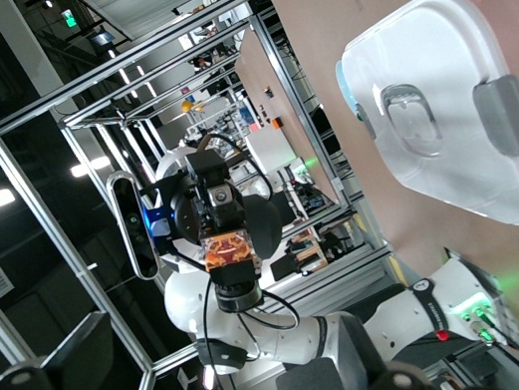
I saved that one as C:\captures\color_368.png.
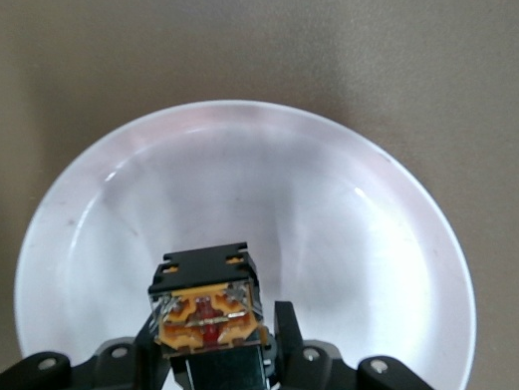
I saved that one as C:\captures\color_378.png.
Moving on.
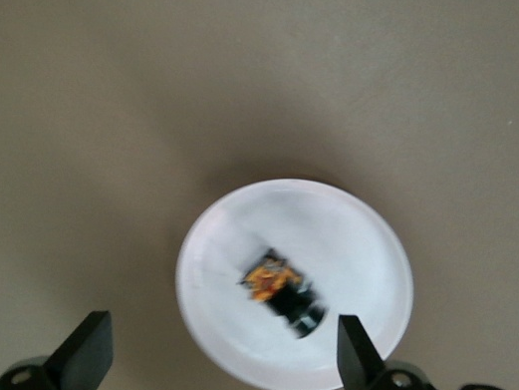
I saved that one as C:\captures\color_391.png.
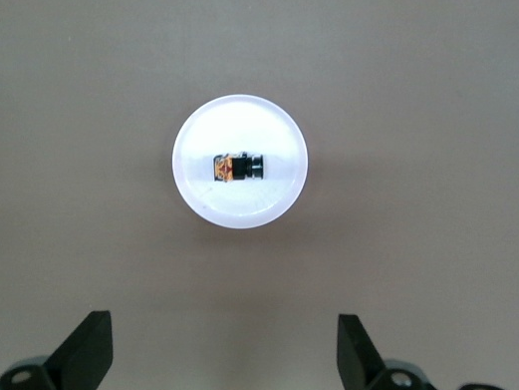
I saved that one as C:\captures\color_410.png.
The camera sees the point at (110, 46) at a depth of 503 millimetres.
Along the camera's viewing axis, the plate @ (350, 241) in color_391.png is 308 millimetres out.
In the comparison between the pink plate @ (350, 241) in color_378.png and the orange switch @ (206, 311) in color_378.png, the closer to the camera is the orange switch.
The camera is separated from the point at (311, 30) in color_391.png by 281 millimetres.
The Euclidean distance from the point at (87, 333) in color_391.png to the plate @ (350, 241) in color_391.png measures 221 millimetres.
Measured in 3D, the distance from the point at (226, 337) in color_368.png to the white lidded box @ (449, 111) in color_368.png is 579 millimetres.
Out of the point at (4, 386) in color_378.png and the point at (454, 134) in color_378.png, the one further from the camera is the point at (454, 134) in color_378.png.
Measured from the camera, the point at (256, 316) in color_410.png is 609 millimetres away.
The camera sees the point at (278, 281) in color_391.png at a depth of 295 millimetres.
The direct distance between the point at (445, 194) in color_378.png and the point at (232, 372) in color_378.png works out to 108 millimetres.
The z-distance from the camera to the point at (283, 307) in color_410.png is 606 millimetres.
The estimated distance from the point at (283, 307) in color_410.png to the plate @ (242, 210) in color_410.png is 172 millimetres.
